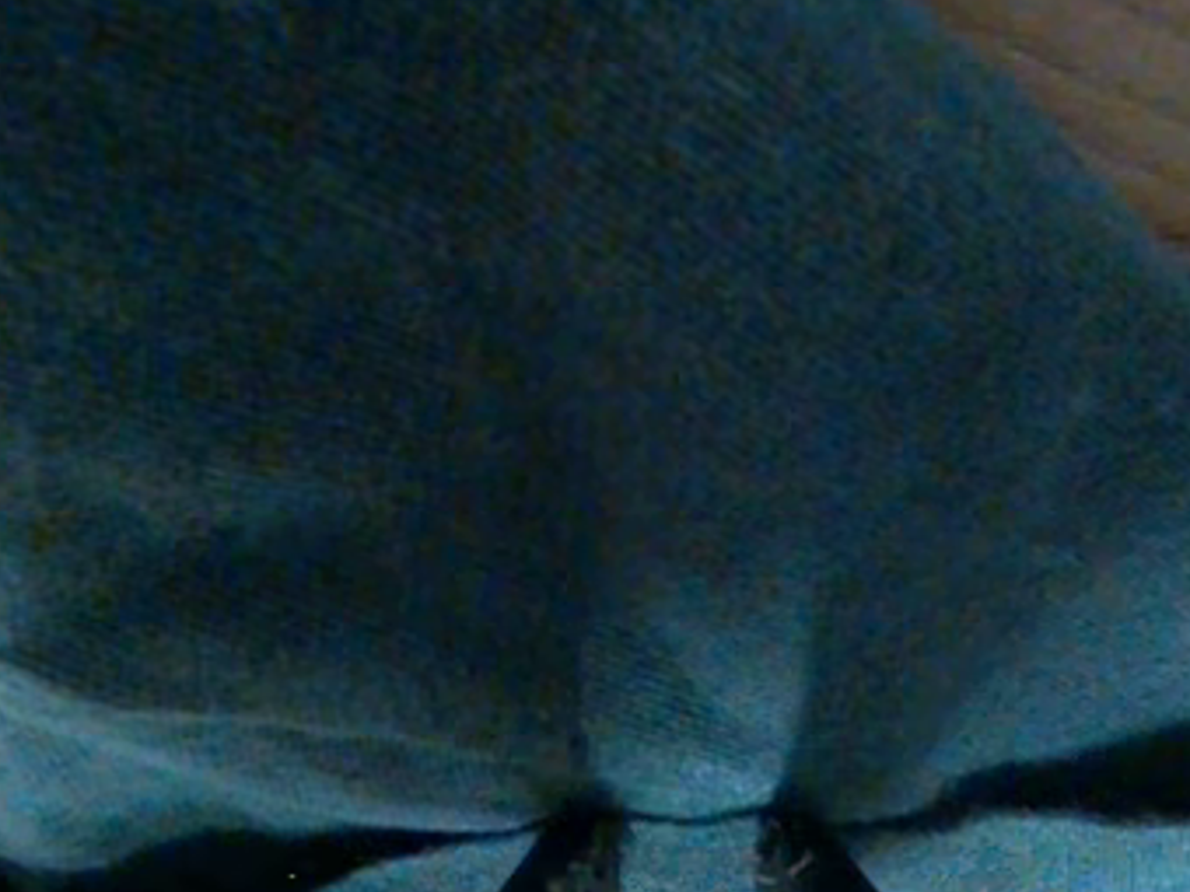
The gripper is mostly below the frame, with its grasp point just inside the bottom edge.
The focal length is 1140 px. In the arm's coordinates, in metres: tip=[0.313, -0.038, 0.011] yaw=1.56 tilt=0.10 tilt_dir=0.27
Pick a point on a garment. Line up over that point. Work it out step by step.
Garment: at (729, 641)
Going straight down, the gripper lands at: (673, 837)
Error right in the picture ≈ 0.004 m
Error up in the picture ≈ 0.020 m
Picture right, in the arm's axes = (cos(yaw), sin(yaw)) = (cos(1.56), sin(1.56)) = (0.011, 1.000)
Picture up, in the arm's axes = (-sin(yaw), cos(yaw)) = (-1.000, 0.011)
Move = error right · picture right + error up · picture up = 0.004 · (0.011, 1.000) + 0.020 · (-1.000, 0.011) = (-0.020, 0.004) m
Goal = tip + move = (0.313, -0.038) + (-0.020, 0.004) = (0.293, -0.034) m
Length of the move = √((-0.020)² + 0.004²) = 0.02040 m
Already lined up (within 0.02 m)? 0.02040 ≥ 0.02, so no
